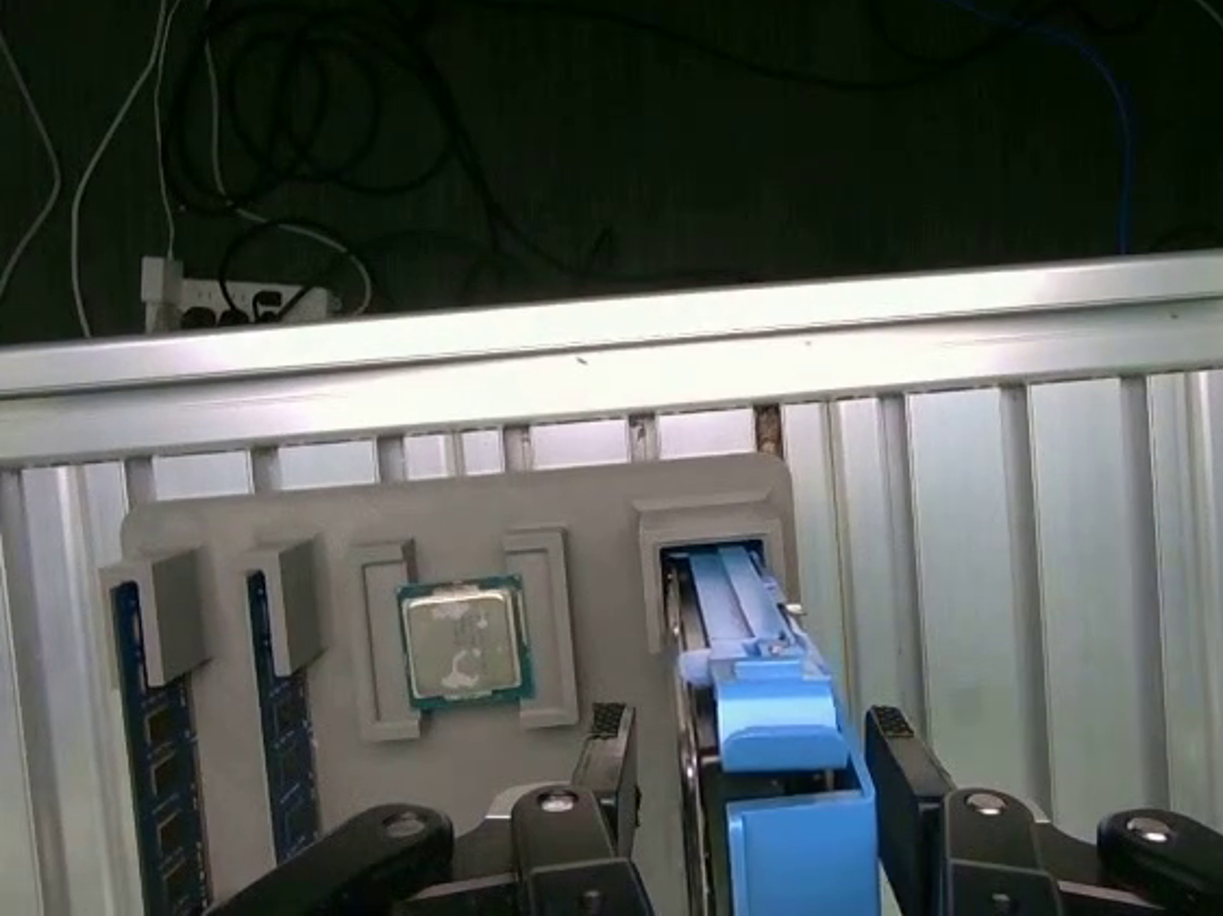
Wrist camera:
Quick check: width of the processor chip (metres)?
0.036 m
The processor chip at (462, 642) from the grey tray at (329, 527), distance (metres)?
0.054 m
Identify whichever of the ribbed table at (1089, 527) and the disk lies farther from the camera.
the ribbed table
